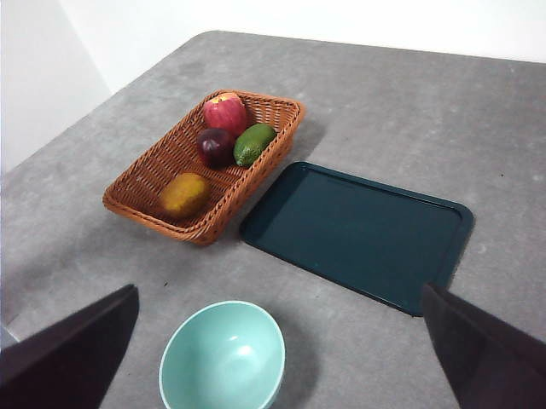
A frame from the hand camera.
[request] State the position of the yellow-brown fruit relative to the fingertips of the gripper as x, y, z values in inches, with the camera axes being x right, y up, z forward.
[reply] [-5.2, 1.6, 15.8]
